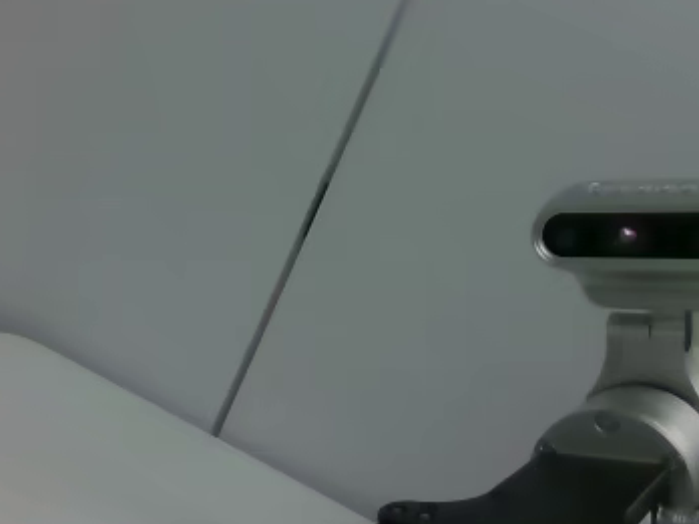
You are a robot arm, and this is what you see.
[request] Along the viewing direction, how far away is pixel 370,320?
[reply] Approximately 0.86 m.
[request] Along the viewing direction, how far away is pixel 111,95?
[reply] Approximately 0.90 m.
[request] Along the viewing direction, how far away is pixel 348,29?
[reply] Approximately 0.86 m.
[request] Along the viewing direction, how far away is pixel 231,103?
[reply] Approximately 0.88 m.
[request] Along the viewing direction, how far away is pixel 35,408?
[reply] Approximately 0.76 m.
